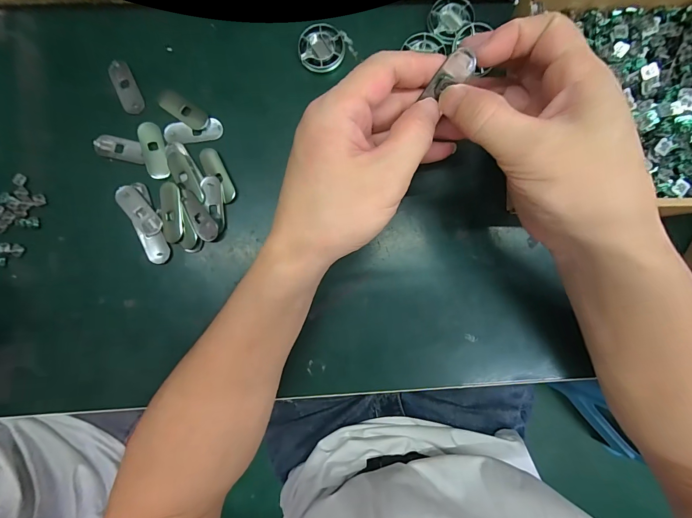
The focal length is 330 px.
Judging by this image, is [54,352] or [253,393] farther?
[54,352]

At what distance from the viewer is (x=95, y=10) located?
0.947 ft

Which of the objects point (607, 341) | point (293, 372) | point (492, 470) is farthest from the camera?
point (492, 470)

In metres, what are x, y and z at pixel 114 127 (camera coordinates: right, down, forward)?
(-0.201, -0.114, 0.284)

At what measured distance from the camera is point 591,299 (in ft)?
0.645

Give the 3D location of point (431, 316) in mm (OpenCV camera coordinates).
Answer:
(71, 49, 273)

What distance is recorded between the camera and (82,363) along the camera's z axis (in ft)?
0.909

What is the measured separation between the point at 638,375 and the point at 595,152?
157 mm

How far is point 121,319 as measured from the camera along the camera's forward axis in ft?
0.910

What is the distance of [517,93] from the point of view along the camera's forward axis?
0.204m

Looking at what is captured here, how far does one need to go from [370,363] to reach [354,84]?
20.7cm

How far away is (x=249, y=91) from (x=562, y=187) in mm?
256

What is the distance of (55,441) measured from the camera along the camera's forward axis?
1.433 feet

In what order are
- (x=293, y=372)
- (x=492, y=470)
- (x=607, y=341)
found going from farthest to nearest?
(x=492, y=470), (x=293, y=372), (x=607, y=341)

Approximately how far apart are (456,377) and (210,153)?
0.279 meters

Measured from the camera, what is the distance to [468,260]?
277mm

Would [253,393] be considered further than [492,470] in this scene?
No

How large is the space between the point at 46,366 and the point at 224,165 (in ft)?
0.756

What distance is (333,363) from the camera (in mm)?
274

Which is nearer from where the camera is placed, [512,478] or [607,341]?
[607,341]

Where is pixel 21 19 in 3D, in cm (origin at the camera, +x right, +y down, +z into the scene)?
(-29.3, -21.6, 29.4)

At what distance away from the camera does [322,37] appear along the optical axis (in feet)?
0.910

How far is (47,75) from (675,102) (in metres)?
0.515
